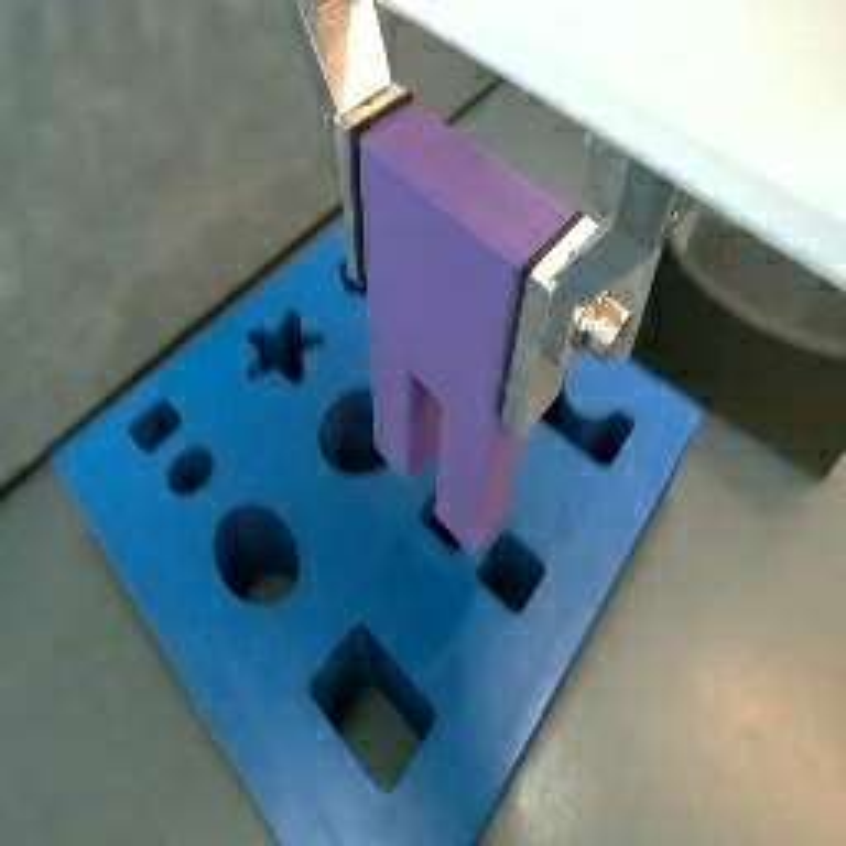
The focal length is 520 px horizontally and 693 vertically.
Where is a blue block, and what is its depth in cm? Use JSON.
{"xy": [239, 474], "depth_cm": 24.5}
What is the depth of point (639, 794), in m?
0.22
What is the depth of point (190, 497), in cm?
23.9
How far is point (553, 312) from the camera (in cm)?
11.4
